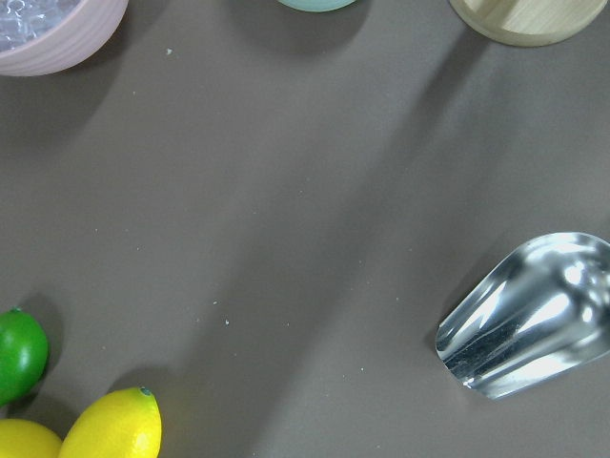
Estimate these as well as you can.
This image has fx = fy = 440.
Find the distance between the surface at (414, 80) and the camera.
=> 38.6 cm.
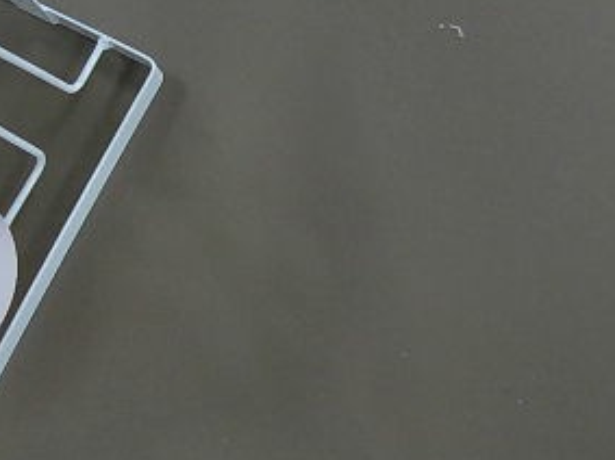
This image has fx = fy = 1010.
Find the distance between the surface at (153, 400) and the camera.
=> 41.4 cm.
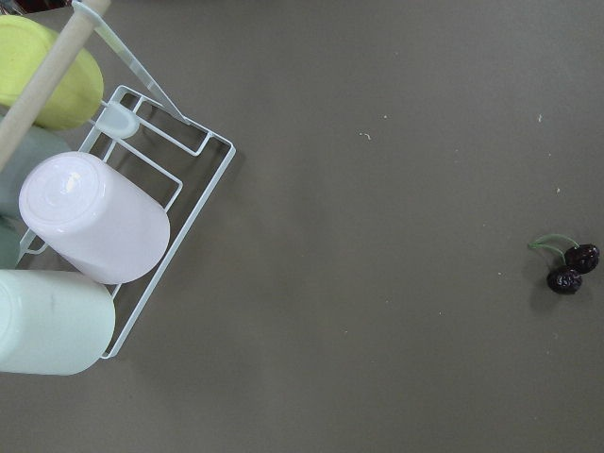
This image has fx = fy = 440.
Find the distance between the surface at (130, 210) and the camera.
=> 28.7 cm.
